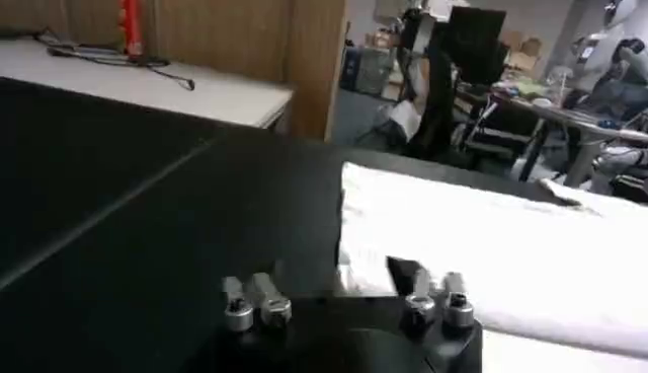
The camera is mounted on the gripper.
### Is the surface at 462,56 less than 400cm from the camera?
Yes

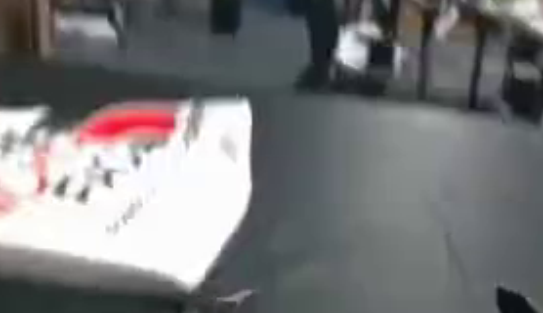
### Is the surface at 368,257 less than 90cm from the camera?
Yes

